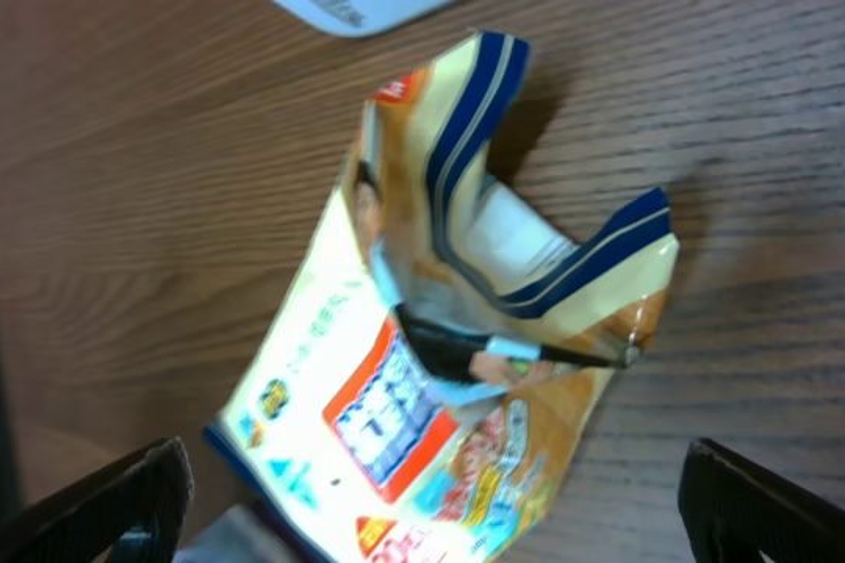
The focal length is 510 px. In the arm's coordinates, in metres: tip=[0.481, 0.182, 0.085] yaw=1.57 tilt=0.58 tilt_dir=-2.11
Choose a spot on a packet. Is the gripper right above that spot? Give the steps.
Packet: pixel (417, 333)
Spot straight below the gripper: (566, 348)
Gap right in the image ≈ -0.012 m
Gap up in the image ≈ 0.020 m
Image right, in the arm's axes = (cos(yaw), sin(yaw)) = (cos(1.57), sin(1.57)) = (0.001, 1.000)
Image up, in the arm's axes = (-sin(yaw), cos(yaw)) = (-1.000, 0.001)
Move = gap right * image right + gap up * image up = -0.012 * (0.001, 1.000) + 0.020 * (-1.000, 0.001) = (-0.020, -0.012) m
Target = tip + move = (0.481, 0.182) + (-0.020, -0.012) = (0.461, 0.170) m
Length of the move = sqrt((-0.020)^2 + (-0.012)^2) = 0.023 m
Lined up (within 0.02 m)? 0.023 >= 0.02, so no
